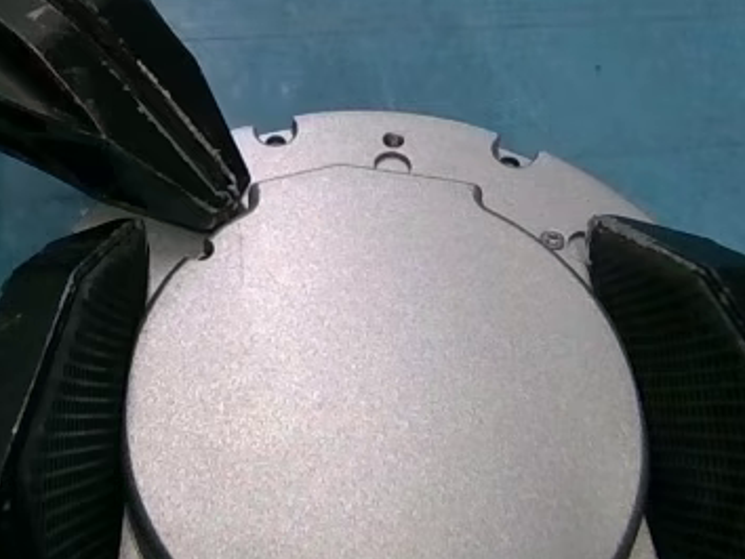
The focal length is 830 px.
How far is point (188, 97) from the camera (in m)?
0.10
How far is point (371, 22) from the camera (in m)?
0.19
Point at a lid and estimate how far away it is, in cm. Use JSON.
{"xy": [377, 398], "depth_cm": 8.2}
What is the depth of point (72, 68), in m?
0.10
